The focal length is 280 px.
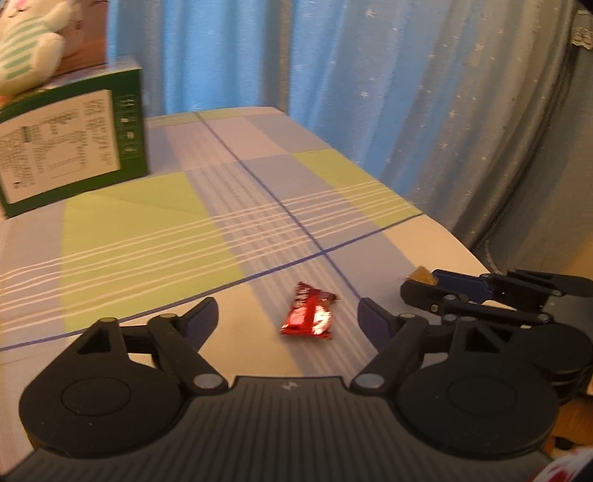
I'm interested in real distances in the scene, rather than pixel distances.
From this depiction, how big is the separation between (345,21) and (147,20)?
43.6cm

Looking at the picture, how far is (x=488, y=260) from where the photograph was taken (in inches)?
37.14

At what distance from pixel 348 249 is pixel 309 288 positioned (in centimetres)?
6.7

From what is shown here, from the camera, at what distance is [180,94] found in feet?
1.75

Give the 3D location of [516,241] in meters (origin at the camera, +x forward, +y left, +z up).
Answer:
(0.803, -0.876, -0.028)

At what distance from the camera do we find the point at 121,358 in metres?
0.06

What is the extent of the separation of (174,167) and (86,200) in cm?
11.5

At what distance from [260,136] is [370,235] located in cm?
24.0

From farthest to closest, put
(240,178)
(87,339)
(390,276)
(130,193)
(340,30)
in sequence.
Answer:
(340,30) > (240,178) > (130,193) > (390,276) > (87,339)

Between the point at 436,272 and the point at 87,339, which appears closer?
the point at 87,339

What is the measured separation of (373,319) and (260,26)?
1.900 ft

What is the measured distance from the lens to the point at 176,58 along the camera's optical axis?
0.47 m

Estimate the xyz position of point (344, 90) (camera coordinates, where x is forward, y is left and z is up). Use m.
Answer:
(0.613, -0.137, 0.359)

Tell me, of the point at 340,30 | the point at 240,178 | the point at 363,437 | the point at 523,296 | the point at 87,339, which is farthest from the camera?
the point at 340,30

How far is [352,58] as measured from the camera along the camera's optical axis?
55.5 cm

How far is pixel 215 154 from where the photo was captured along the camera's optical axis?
345mm

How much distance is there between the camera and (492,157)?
0.73 metres

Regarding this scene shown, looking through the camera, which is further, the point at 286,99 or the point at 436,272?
the point at 286,99

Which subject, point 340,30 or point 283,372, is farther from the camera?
point 340,30

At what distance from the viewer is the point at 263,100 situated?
0.56 meters

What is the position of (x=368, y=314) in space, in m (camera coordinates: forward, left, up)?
(0.125, -0.038, -0.038)

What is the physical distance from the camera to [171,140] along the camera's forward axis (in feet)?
1.20

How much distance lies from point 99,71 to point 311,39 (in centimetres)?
47.3
